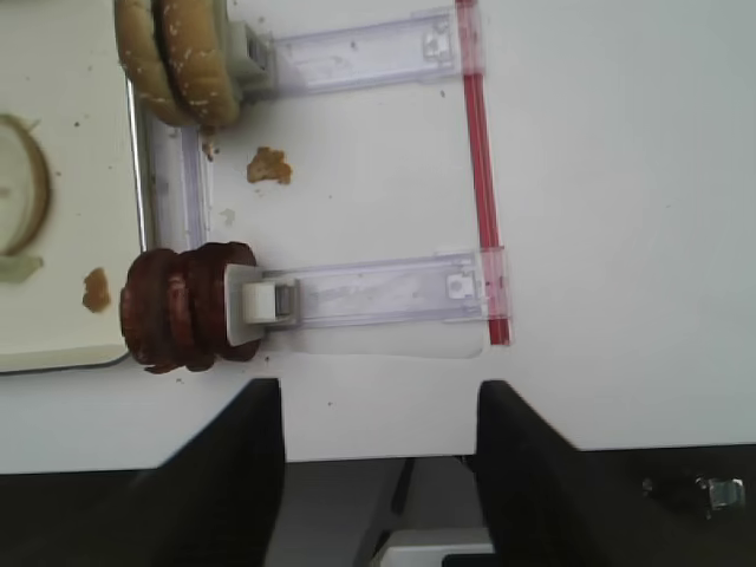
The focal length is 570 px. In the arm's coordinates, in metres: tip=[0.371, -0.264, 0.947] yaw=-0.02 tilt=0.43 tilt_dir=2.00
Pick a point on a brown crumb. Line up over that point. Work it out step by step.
Brown crumb: at (266, 165)
Where the gripper would land: (445, 315)
Offset right in the image ≈ -0.103 m
Offset up in the image ≈ 0.083 m
Image right, in the arm's axes = (cos(yaw), sin(yaw)) = (cos(-0.02), sin(-0.02)) = (1.000, -0.020)
Image up, in the arm's axes = (-sin(yaw), cos(yaw)) = (0.020, 1.000)
Move = offset right × image right + offset up × image up = -0.103 × (1.000, -0.020) + 0.083 × (0.020, 1.000) = (-0.101, 0.085) m
New position = tip + move = (0.371, -0.264) + (-0.101, 0.085) = (0.270, -0.179) m
Distance to move = √((-0.101)² + 0.085²) = 0.132 m
Lined up before moving (within 0.02 m)? 0.132 ≥ 0.02, so no
